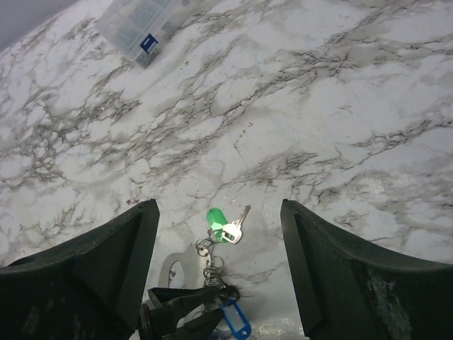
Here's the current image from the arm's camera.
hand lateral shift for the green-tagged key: left by 1.0 cm
